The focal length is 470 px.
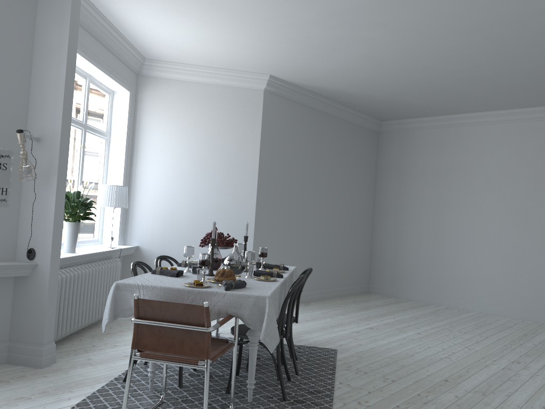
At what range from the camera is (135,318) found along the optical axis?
2.79 m

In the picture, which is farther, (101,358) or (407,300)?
(407,300)

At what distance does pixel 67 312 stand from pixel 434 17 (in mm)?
4468

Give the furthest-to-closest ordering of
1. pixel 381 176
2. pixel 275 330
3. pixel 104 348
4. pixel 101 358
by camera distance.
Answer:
pixel 381 176 → pixel 104 348 → pixel 101 358 → pixel 275 330

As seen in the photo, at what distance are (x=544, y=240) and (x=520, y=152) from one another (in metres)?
1.46

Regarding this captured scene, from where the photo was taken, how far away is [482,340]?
5.87 metres

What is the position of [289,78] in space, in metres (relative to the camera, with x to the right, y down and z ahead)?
(0.24, -1.81, 6.75)

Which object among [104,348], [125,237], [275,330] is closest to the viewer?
[275,330]

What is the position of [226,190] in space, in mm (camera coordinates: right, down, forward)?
(-642, -199, 6654)

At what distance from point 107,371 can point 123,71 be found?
3761 millimetres

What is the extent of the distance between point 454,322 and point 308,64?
4191 millimetres

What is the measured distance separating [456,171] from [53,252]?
22.2 ft

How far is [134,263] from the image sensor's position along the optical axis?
3.81 metres

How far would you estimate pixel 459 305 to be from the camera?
318 inches

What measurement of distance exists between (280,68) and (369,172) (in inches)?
138

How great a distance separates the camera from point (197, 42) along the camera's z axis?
5.60m

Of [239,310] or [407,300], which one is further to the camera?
[407,300]

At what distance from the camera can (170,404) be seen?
3.25 m

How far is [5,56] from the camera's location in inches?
149

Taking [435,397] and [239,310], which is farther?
[435,397]

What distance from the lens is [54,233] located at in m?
3.87

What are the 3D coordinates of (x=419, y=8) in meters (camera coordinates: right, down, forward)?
(1.35, -1.80, 4.35)

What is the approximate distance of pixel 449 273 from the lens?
8238mm
